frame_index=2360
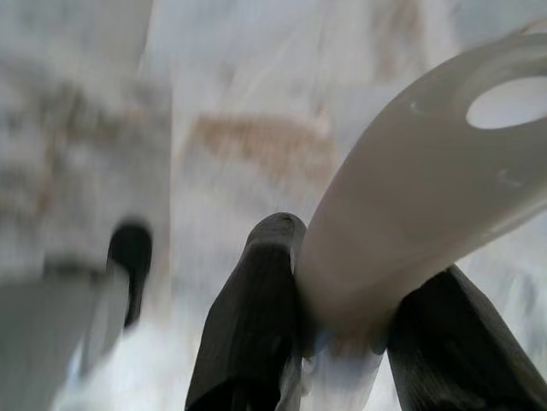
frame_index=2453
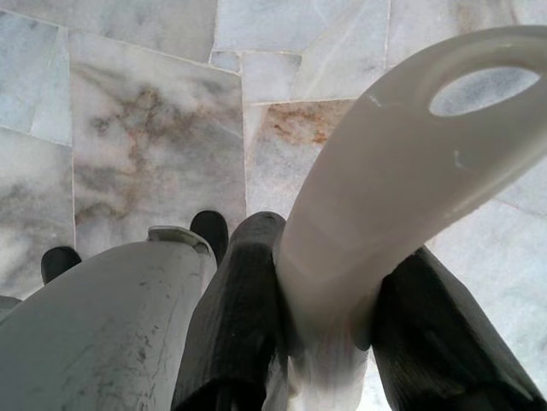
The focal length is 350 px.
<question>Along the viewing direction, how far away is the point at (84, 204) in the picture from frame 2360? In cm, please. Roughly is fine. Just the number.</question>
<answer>62</answer>
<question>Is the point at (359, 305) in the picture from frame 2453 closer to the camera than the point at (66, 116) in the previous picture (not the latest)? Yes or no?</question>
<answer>yes</answer>
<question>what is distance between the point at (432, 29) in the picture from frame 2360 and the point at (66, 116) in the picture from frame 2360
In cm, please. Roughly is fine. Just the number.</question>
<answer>80</answer>
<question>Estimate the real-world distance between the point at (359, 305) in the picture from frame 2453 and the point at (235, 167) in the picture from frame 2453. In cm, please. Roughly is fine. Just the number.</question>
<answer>61</answer>
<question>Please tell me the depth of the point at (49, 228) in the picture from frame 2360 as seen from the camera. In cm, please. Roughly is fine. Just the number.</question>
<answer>61</answer>
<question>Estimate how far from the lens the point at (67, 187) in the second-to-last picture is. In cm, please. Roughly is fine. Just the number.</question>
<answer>62</answer>
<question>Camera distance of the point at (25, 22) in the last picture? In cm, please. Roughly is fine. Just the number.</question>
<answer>63</answer>
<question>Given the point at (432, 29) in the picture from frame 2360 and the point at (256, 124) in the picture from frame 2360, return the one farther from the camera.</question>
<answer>point at (432, 29) in the picture from frame 2360</answer>
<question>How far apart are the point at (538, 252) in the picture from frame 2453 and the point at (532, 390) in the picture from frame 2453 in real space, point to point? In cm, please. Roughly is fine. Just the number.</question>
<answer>83</answer>
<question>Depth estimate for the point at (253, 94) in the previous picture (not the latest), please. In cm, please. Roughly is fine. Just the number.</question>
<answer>68</answer>
